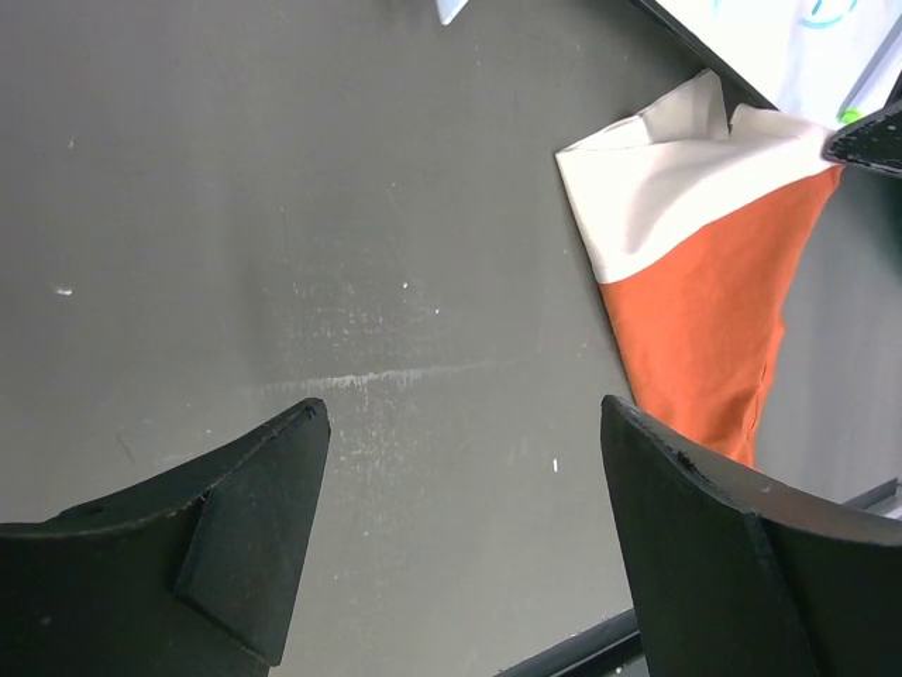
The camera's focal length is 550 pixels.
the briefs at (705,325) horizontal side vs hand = right
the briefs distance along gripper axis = 0.160 meters
